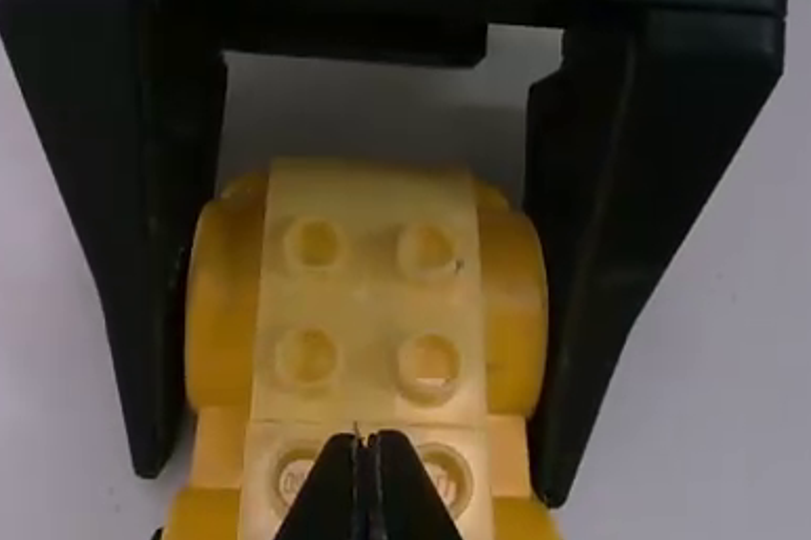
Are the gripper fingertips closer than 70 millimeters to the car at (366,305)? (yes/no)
yes
